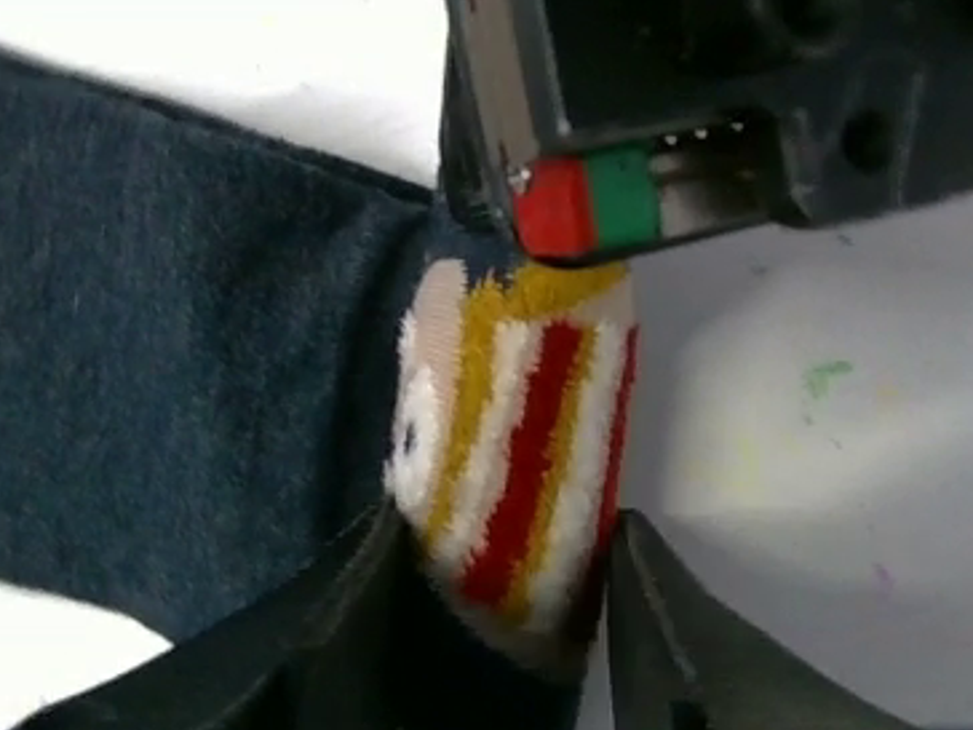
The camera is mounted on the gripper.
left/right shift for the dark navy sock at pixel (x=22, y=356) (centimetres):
left 8.0
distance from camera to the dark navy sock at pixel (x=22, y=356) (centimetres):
16.8
